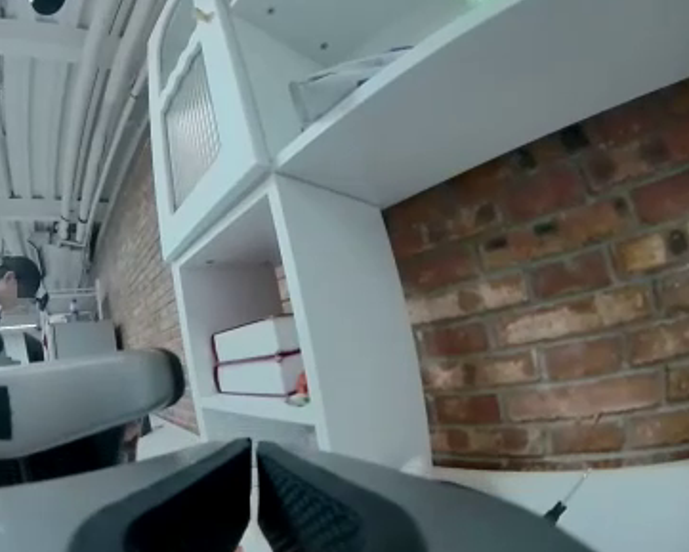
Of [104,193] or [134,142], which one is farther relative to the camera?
[104,193]

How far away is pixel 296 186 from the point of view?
31.4 centimetres

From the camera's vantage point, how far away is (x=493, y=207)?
45.0 centimetres

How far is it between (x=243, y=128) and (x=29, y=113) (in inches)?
90.93

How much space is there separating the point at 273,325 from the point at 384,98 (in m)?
0.27

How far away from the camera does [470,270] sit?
47.2cm

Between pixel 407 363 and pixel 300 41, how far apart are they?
56.1 cm

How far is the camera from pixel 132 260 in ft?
5.09

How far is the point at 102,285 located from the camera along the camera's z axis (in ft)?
7.50

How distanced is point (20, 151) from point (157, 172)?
93.50 inches

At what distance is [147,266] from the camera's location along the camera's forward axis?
4.472ft

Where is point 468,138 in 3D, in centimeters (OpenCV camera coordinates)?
(14.8, -15.7, 32.8)

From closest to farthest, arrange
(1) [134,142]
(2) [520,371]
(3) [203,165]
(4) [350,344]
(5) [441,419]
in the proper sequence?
(4) [350,344], (3) [203,165], (2) [520,371], (5) [441,419], (1) [134,142]

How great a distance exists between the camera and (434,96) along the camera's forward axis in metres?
0.24

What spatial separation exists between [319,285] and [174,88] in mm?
467

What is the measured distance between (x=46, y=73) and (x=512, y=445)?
2551 mm

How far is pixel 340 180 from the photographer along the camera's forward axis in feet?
1.15

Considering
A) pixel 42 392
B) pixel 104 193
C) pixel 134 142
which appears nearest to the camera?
pixel 42 392

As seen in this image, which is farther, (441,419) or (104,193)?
(104,193)

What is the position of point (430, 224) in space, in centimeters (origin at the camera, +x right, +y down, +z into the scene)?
(14.8, -8.8, 50.9)

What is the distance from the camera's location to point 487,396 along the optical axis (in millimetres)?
448

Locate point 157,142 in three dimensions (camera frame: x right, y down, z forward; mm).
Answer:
(-345, -274, 460)

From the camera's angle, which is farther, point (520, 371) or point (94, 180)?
point (94, 180)
